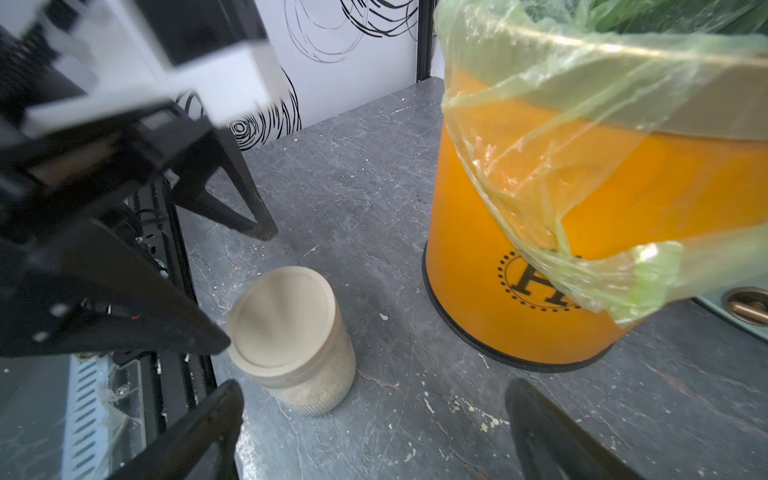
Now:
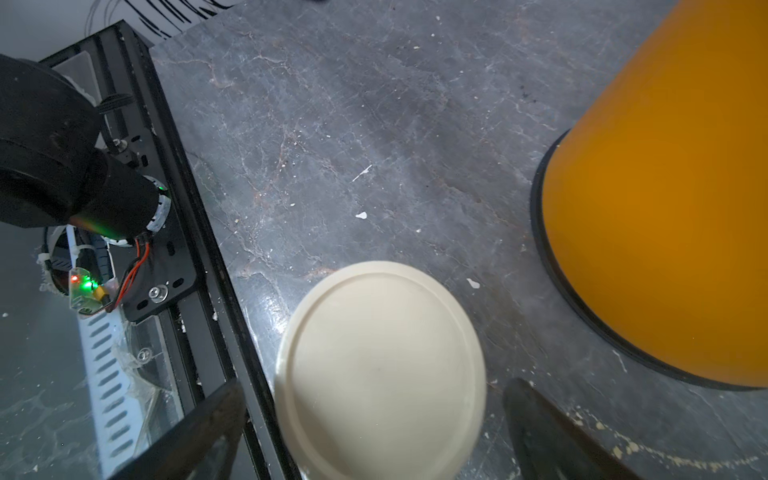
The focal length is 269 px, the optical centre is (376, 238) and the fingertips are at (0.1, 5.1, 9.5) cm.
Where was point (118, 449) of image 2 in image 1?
[79, 476]
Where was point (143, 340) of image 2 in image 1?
[123, 381]
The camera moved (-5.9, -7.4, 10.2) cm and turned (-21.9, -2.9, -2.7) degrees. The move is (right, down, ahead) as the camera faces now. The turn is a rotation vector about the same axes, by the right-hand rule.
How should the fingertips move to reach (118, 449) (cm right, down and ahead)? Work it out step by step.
Same point in image 1: (79, 476)
Lens distortion: small
With the camera's turn undone = (79, 476) rotated by (21.9, 2.9, 2.7) degrees = (154, 318)
Shift in y = 318 − 449 = -131 px
Pixels from centre = 318 − 238 = 80 px
Depth = (focal length × move down − pixels from centre × move ahead) / shift = (269 × (-7.4) − 80 × 10.2) / (-131) = (-1990.6 − 816) / (-131) = -2806.6 / (-131) = 21.4 cm
Right of the camera ≈ -20.6 cm
Down from the camera ≈ 15.7 cm
Offset = (right, down, depth) − fingertips = (-20.6, 15.7, 21.4) − (0.1, 5.1, 9.5) = (-20.7, 10.6, 11.9) cm
If I closed now, would that point be between the fingertips? no
